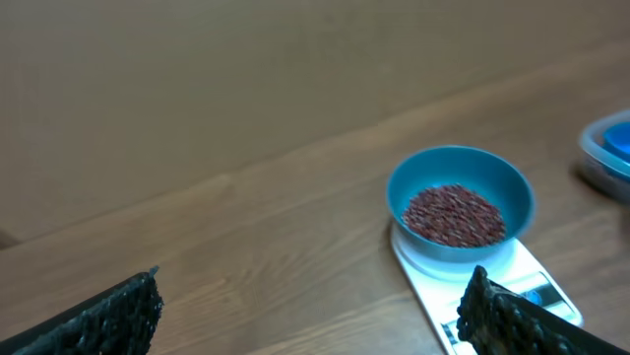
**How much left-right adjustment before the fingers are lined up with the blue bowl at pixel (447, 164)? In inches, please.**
right 7.4

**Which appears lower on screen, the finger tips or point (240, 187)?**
the finger tips

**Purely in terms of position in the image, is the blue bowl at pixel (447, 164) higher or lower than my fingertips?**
higher

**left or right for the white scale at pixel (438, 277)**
right

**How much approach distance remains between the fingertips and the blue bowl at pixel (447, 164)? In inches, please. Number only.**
13.9

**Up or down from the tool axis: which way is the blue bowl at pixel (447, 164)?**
down

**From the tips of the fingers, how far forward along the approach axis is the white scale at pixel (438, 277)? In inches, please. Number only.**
9.2

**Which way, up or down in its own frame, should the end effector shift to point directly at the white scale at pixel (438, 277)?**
down

